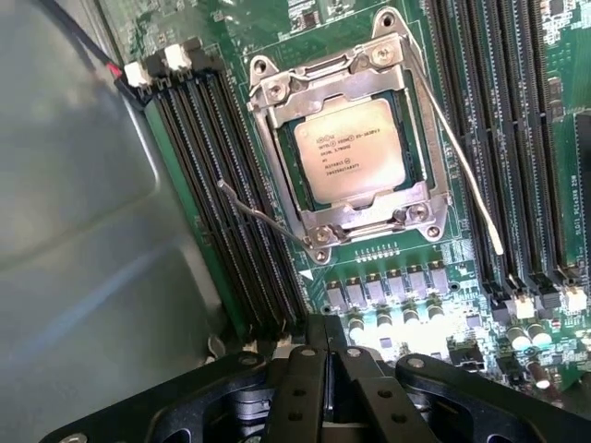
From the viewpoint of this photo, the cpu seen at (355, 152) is 16 cm away.
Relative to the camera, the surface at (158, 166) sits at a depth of 18 cm.
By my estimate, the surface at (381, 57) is 15 cm from the camera.
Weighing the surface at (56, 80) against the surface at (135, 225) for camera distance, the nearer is the surface at (56, 80).
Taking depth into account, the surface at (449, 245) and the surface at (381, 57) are 9 cm apart.
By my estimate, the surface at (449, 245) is 17 cm from the camera.
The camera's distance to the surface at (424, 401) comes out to 9 cm.
